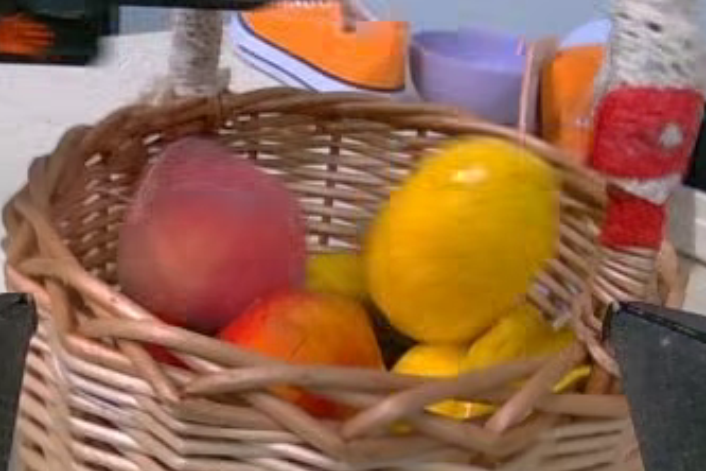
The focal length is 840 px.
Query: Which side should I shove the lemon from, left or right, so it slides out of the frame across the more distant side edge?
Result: right
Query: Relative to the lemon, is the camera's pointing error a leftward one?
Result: yes
